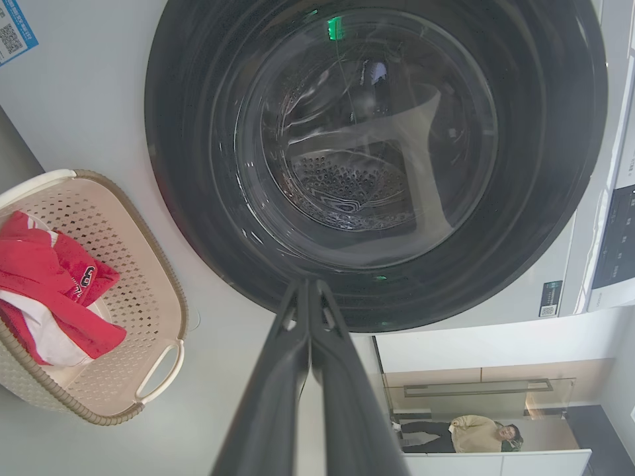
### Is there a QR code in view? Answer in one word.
Yes

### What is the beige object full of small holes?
It is a laundry basket.

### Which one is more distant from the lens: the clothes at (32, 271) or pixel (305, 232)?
pixel (305, 232)

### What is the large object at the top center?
It is a front-loading washing machine with a round door.

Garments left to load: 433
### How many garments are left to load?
433 garments

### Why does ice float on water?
Ice floats because it is less dense than liquid water.

